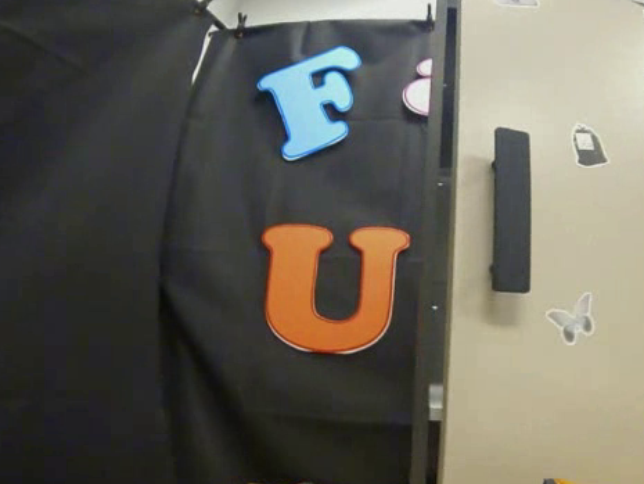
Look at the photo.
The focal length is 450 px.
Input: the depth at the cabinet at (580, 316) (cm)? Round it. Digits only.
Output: 30
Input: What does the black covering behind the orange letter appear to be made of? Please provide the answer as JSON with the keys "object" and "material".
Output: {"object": "black covering", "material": "fabric"}
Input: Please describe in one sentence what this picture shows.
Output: The picture shows a black curtain-like backdrop bearing a blue letter F and an orange letter U, beside a beige cabinet-like panel with a dark handle and several stickers, including a butterfly.
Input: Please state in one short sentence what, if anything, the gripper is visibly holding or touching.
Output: The gripper is not visibly holding or touching anything.
